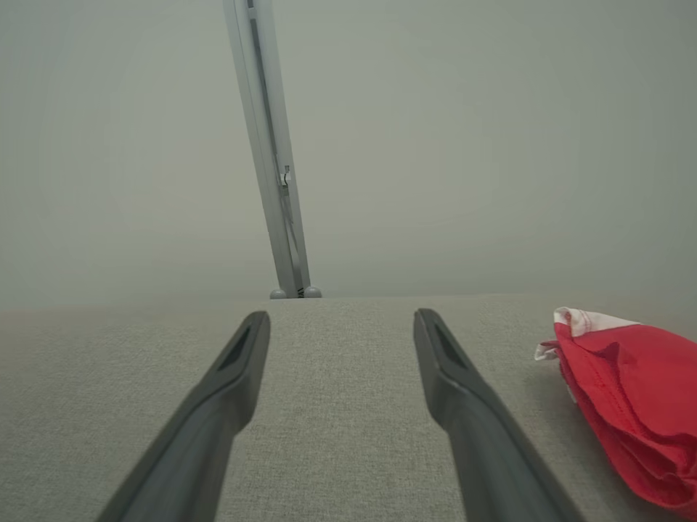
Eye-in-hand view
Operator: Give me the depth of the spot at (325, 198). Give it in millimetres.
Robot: approximately 717 mm
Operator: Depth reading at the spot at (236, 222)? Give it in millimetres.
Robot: approximately 749 mm
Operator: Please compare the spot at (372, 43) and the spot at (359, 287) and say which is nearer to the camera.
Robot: the spot at (372, 43)
